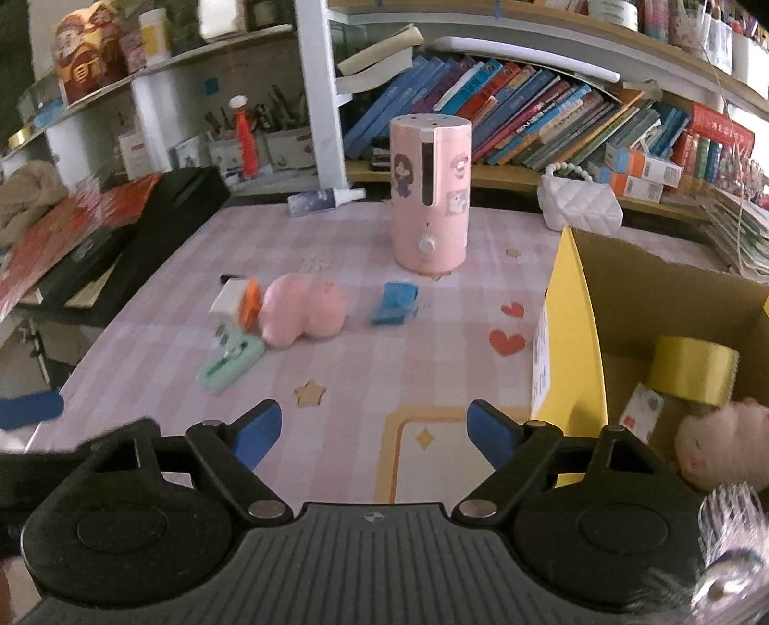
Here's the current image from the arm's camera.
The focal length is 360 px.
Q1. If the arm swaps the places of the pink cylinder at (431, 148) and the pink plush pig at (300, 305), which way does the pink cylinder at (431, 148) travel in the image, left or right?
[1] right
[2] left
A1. 2

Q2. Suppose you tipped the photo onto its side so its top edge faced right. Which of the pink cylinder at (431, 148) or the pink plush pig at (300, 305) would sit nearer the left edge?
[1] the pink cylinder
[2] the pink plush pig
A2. 2

